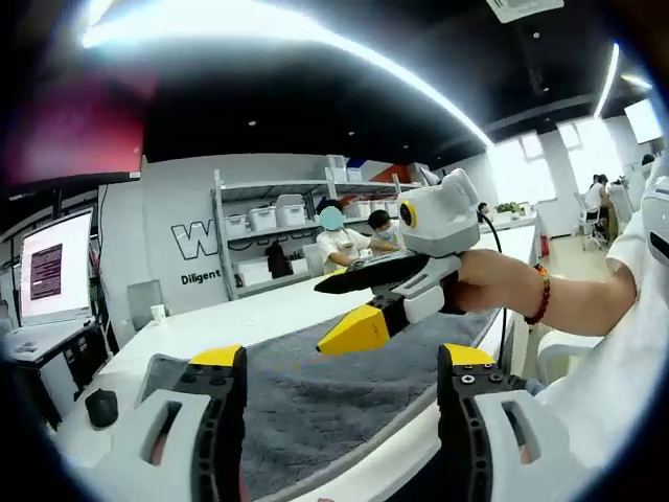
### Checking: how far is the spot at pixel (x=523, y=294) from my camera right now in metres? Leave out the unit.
0.17

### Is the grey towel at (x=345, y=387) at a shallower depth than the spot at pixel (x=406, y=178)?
Yes

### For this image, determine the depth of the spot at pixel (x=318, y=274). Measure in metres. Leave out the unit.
2.04

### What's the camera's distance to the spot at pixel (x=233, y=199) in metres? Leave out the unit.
2.53

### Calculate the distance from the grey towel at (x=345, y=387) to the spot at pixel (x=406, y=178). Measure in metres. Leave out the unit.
5.22

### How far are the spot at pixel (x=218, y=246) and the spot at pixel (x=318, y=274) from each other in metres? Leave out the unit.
1.42

